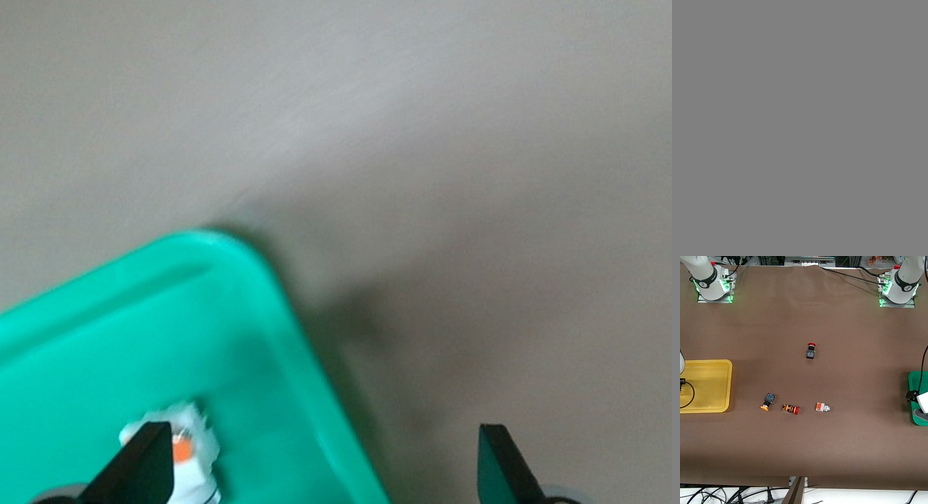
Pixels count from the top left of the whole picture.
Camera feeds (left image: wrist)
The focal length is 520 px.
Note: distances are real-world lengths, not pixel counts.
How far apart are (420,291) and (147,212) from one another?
14.1 cm

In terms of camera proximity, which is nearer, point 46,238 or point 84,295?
point 84,295

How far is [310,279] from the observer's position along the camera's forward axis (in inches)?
10.30

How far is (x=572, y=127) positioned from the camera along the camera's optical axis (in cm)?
24.1

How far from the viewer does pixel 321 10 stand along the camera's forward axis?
23.5 centimetres

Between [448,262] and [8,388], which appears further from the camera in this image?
[8,388]

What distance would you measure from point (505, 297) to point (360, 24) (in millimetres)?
150

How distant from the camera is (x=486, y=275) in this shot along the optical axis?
25.8 cm

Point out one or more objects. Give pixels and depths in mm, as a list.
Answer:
- green tray (48, 381): 277 mm

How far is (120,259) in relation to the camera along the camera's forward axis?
236mm

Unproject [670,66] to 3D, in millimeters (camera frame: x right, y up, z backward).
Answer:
(157, 88, -233)

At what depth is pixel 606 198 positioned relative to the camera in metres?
0.25

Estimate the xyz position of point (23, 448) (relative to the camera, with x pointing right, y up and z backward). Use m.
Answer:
(-0.167, -0.105, -0.286)

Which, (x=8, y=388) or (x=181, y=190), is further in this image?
(x=8, y=388)

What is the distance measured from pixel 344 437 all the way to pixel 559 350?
11.9 cm

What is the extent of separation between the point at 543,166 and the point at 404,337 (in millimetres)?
109

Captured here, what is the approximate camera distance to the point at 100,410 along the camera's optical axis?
0.28 meters

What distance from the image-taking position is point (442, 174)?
0.814ft
